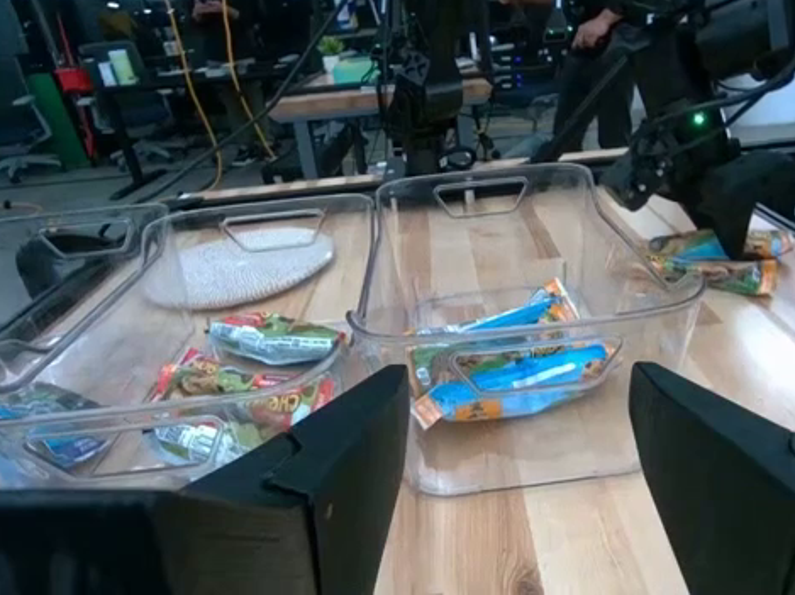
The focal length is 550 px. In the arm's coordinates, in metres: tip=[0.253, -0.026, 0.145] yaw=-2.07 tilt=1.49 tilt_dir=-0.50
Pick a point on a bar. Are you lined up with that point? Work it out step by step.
Bar: at (724, 275)
Going straight down, the gripper lands: below the picture
Gap right in the picture ≈ 0.193 m
Gap up in the picture ≈ 0.336 m
Picture right, in the arm's axes = (cos(yaw), sin(yaw)) = (cos(-2.07), sin(-2.07)) = (-0.479, -0.878)
Picture up, in the arm's axes = (-sin(yaw), cos(yaw)) = (0.878, -0.479)
Move = gap right × picture right + gap up × picture up = 0.193 × (-0.479, -0.878) + 0.336 × (0.878, -0.479) = (0.203, -0.330) m
Target = tip + move = (0.253, -0.026) + (0.203, -0.330) = (0.456, -0.356) m
Distance to move = √(0.203² + (-0.330)²) = 0.387 m
Lined up (within 0.02 m)? 0.387 ≥ 0.02, so no
